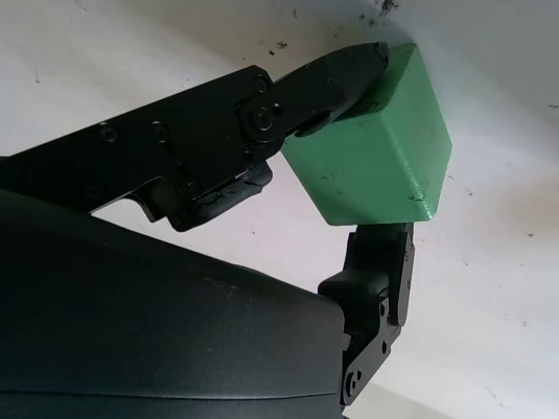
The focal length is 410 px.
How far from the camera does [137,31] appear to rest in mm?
197

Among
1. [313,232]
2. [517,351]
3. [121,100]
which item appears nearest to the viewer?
[121,100]

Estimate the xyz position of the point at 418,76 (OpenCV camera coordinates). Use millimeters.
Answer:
(50, -48, 143)

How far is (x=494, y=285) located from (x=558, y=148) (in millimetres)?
143

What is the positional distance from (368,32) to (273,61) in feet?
0.153

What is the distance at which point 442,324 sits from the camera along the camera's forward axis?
0.370 metres

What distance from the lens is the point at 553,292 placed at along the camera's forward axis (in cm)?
26.2

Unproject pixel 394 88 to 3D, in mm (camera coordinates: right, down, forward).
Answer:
(35, -37, 123)

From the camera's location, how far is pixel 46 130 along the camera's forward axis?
1.039 feet

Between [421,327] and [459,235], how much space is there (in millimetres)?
184

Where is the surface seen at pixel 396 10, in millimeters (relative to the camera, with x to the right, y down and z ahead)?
(42, -72, 143)

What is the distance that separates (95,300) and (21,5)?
219 millimetres

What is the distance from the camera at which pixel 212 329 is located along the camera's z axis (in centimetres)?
6.8

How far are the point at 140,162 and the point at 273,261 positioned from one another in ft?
1.014

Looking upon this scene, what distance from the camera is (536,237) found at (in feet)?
0.725

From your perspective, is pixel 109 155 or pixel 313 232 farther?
pixel 313 232

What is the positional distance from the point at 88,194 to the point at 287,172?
18.6cm

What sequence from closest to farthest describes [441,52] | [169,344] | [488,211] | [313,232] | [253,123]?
[169,344]
[253,123]
[441,52]
[488,211]
[313,232]

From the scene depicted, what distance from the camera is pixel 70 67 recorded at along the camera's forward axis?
24.0cm

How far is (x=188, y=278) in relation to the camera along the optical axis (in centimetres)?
6.5

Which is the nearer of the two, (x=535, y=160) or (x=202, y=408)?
(x=202, y=408)

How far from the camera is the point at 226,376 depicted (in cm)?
6.9

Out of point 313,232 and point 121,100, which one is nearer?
point 121,100
